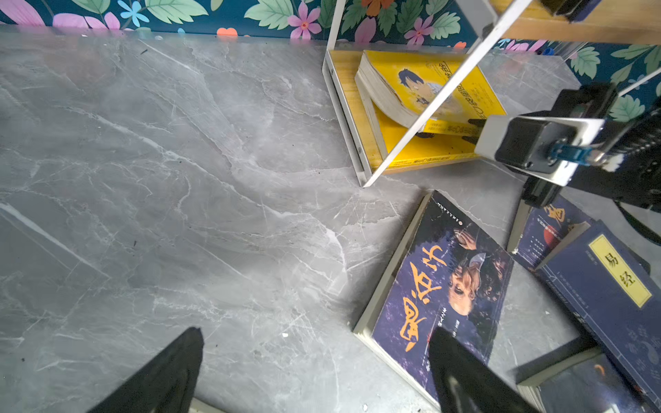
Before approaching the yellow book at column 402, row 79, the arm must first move twelve centimetres right and nine centimetres up.
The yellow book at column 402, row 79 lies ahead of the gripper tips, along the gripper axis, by twenty-eight centimetres.
